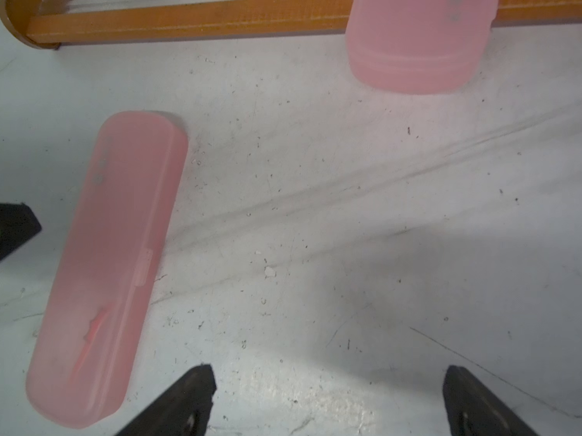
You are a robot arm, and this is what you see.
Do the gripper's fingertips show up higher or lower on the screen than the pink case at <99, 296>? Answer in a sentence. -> The gripper's fingertips are lower in the photo.
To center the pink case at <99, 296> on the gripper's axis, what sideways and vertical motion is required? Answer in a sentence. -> The gripper should go 7.1 inches left and 1.7 inches down.
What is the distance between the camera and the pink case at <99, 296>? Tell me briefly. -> 7.9 inches or so.
